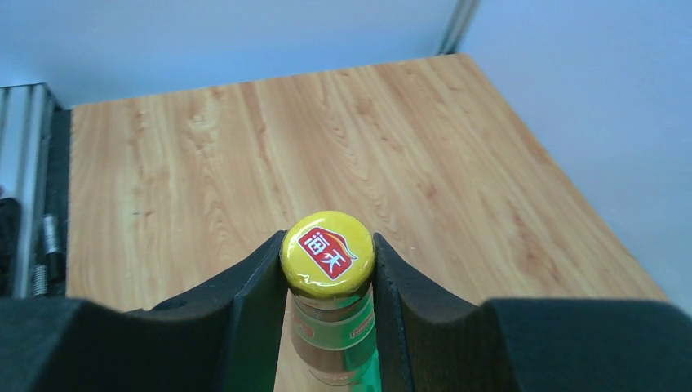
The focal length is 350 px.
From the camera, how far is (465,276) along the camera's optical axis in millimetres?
448

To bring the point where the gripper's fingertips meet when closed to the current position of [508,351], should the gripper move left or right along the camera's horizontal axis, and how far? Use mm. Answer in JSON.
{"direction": "right", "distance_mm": 20}

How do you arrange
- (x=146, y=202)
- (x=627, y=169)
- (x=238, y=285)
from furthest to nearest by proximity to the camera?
(x=627, y=169)
(x=146, y=202)
(x=238, y=285)

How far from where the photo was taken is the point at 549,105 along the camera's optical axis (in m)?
0.57

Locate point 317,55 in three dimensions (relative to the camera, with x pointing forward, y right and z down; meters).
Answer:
(0.648, -0.046, -0.256)

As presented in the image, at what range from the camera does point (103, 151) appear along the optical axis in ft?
1.57

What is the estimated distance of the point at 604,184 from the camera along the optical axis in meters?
0.51

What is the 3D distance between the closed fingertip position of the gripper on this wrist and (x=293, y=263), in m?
0.04

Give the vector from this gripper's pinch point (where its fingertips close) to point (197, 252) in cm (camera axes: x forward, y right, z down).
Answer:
(27.0, -16.8, 5.1)

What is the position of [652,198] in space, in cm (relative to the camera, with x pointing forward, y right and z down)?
(45.8, 40.9, 0.6)

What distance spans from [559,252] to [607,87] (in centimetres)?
23.7

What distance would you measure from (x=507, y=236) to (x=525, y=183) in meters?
0.11

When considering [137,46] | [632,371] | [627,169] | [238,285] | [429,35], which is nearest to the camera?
[632,371]

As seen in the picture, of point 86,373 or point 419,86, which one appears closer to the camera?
point 86,373

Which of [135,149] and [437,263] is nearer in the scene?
[437,263]

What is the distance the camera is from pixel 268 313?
105 millimetres

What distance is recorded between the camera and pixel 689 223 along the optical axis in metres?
0.43

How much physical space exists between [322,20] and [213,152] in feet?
0.97

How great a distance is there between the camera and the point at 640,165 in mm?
462

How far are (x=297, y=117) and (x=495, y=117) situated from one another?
0.35 m

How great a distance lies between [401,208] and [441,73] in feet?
1.08

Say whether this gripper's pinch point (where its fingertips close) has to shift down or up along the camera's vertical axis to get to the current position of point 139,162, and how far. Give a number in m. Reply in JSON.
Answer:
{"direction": "up", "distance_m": 0.063}

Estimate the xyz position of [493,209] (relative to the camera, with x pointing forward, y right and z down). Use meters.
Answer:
(0.511, 0.220, 0.023)

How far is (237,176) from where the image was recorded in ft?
1.59

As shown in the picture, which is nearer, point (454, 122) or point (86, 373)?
point (86, 373)

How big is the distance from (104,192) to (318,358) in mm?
423

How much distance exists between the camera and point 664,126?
429 millimetres
